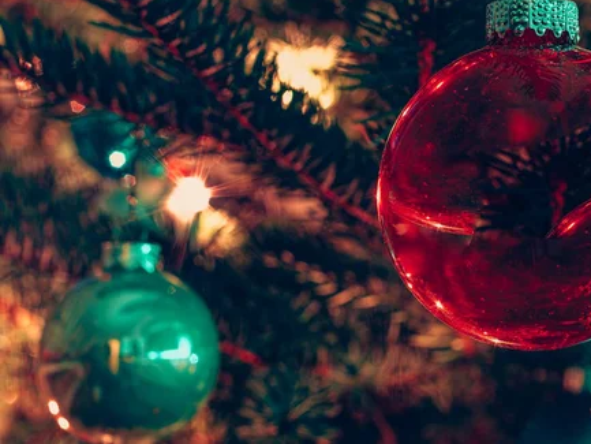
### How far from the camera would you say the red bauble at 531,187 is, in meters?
The red bauble at 531,187 is at a depth of 0.228m.

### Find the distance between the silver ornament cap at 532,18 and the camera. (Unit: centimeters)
The camera is separated from the silver ornament cap at 532,18 by 23.8cm.

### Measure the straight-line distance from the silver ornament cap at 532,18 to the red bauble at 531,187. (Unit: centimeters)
As the crow flies, the silver ornament cap at 532,18 to the red bauble at 531,187 is 3.5cm.

